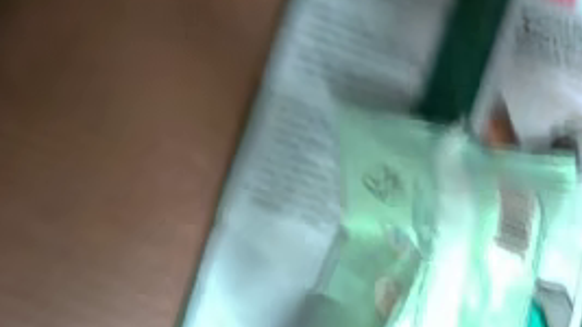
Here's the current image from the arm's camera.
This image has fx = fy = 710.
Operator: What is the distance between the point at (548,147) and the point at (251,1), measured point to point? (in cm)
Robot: 11.5
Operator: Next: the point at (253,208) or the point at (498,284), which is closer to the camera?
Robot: point at (498,284)
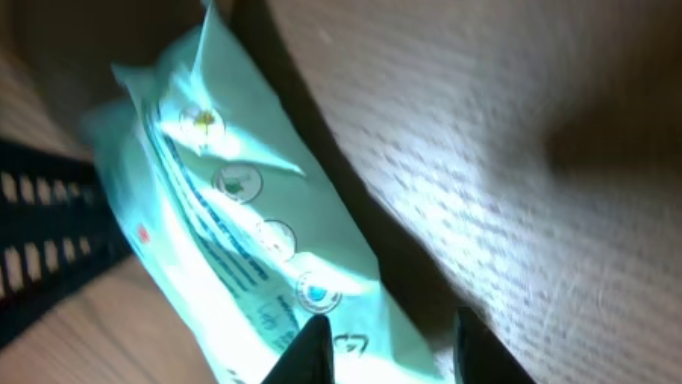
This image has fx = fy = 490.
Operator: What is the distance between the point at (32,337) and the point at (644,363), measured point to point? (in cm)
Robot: 30.3
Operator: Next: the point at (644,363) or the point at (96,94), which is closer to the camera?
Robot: point at (644,363)
